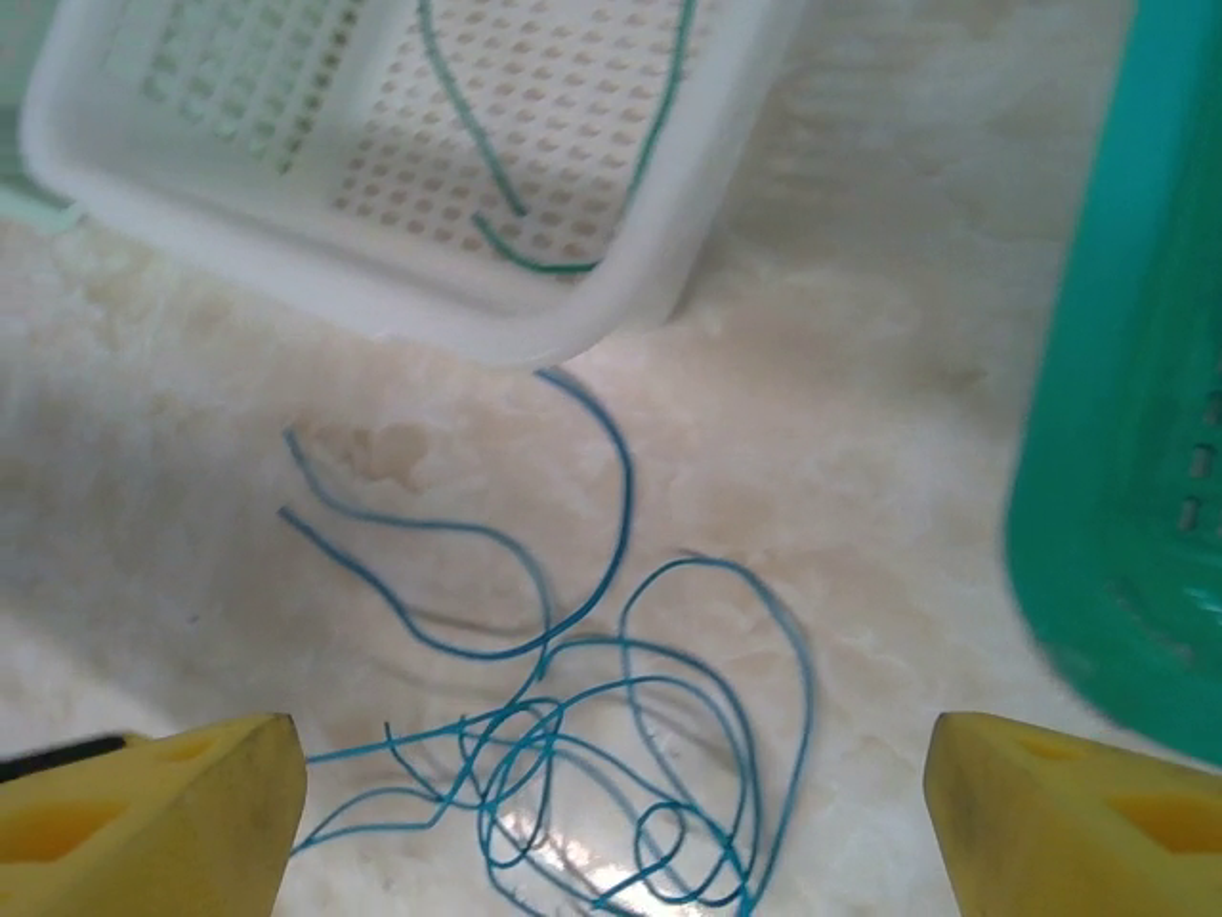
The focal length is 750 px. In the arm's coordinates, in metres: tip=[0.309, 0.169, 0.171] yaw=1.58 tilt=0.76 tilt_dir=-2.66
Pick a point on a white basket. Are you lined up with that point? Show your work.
White basket: at (281, 142)
Going straight down, the gripper lands at: (812, 674)
Offset right in the image ≈ -0.211 m
Offset up in the image ≈ 0.224 m
Image right, in the arm's axes = (cos(yaw), sin(yaw)) = (cos(1.58), sin(1.58)) = (-0.009, 1.000)
Image up, in the arm's axes = (-sin(yaw), cos(yaw)) = (-1.000, -0.009)
Move = offset right * image right + offset up * image up = -0.211 * (-0.009, 1.000) + 0.224 * (-1.000, -0.009) = (-0.222, -0.213) m
Target = tip + move = (0.309, 0.169) + (-0.222, -0.213) = (0.087, -0.044) m
Length of the move = sqrt((-0.222)^2 + (-0.213)^2) = 0.308 m
Lined up (within 0.02 m)? 0.308 >= 0.02, so no
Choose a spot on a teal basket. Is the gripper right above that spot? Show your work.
Teal basket: at (1093, 524)
Going straight down, the gripper lands at: (812, 674)
Offset right in the image ≈ 0.063 m
Offset up in the image ≈ 0.031 m
Image right, in the arm's axes = (cos(yaw), sin(yaw)) = (cos(1.58), sin(1.58)) = (-0.009, 1.000)
Image up, in the arm's axes = (-sin(yaw), cos(yaw)) = (-1.000, -0.009)
Move = offset right * image right + offset up * image up = 0.063 * (-0.009, 1.000) + 0.031 * (-1.000, -0.009) = (-0.032, 0.063) m
Target = tip + move = (0.309, 0.169) + (-0.032, 0.063) = (0.277, 0.232) m
Length of the move = sqrt((-0.032)^2 + 0.063^2) = 0.071 m
Lined up (within 0.02 m)? 0.071 >= 0.02, so no
